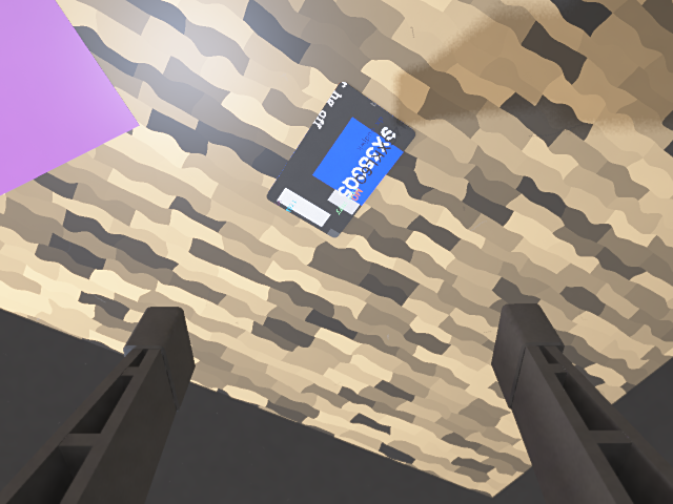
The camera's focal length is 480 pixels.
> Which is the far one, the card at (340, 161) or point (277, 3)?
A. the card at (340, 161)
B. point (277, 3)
A. the card at (340, 161)
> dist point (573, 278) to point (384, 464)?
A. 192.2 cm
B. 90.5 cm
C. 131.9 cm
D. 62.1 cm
C. 131.9 cm
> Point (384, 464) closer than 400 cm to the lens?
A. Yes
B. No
A. Yes
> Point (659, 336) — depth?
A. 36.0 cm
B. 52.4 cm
A. 36.0 cm
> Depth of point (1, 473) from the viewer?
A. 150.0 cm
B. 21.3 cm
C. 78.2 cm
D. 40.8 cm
A. 150.0 cm
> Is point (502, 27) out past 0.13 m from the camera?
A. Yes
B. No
A. Yes
